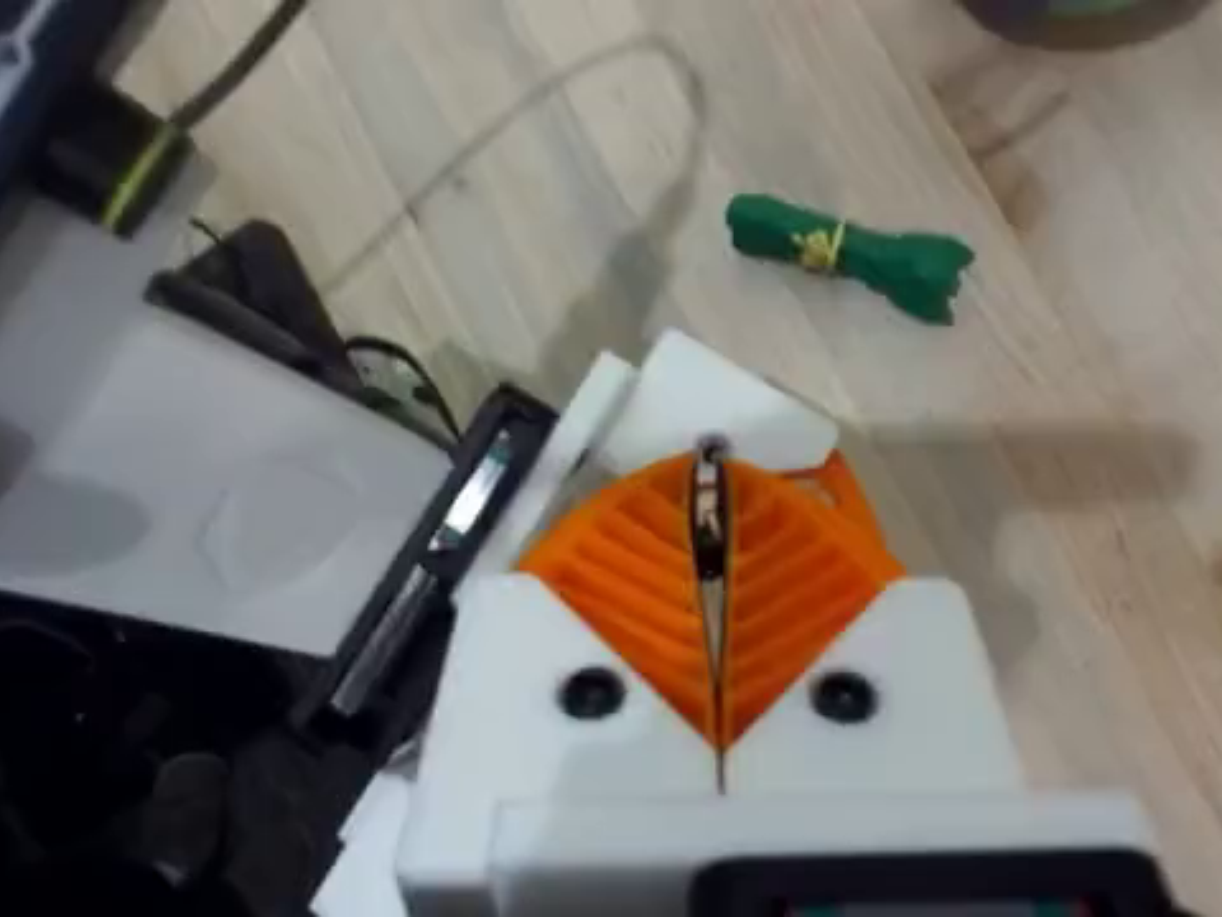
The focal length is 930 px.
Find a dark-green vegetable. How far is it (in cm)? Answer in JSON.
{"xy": [849, 250], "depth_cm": 37.9}
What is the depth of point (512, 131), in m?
0.427
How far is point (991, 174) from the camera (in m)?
0.388
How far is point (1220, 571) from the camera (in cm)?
37.4
